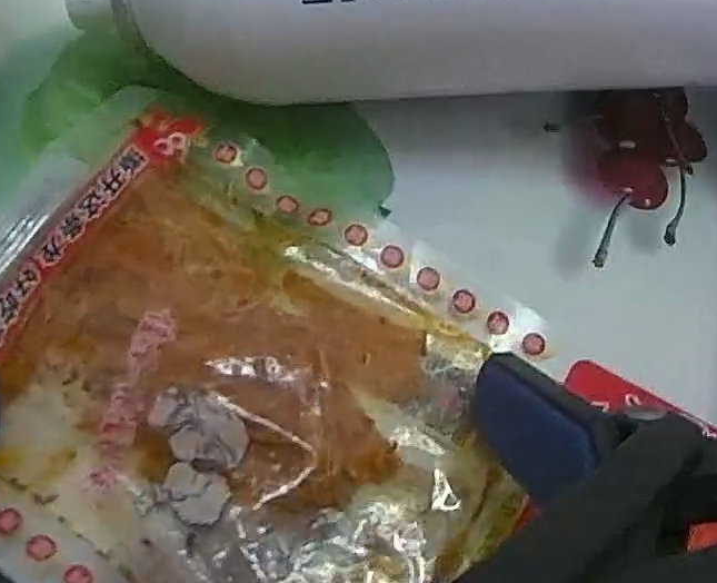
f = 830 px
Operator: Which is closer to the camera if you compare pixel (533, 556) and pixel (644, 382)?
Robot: pixel (533, 556)
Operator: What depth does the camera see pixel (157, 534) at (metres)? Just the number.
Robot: 0.149
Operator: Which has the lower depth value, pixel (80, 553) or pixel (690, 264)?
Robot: pixel (80, 553)
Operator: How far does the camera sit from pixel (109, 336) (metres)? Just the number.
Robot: 0.164
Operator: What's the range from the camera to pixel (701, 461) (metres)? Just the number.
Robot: 0.089
